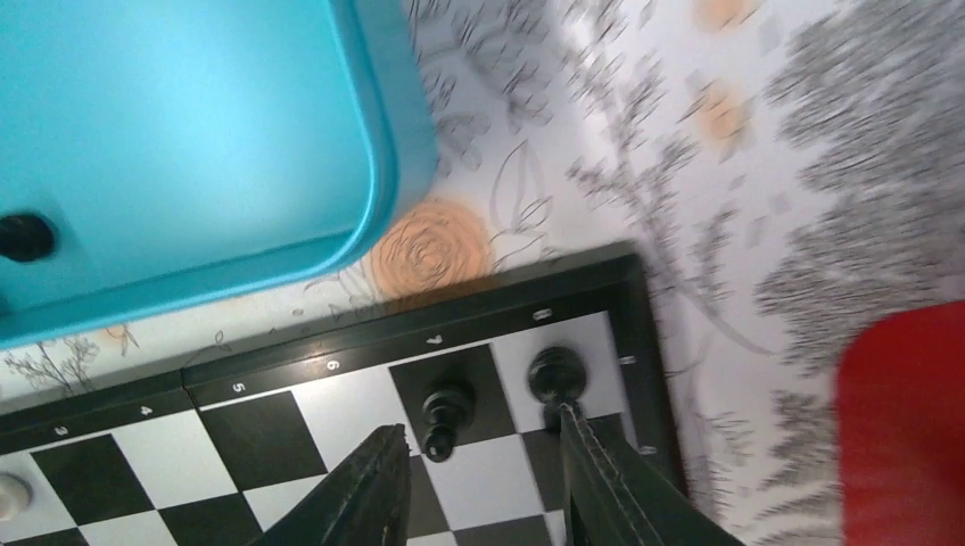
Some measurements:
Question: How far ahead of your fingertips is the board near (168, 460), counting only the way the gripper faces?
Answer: 4.4 cm.

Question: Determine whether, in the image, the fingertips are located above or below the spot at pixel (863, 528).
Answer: Above.

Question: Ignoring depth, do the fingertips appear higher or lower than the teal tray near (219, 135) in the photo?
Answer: Lower.

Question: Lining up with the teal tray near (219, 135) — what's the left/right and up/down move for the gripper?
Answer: Left: 8.1 cm; up: 4.8 cm.

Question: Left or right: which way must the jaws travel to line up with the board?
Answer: Left.

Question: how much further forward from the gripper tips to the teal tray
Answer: 7.0 cm.

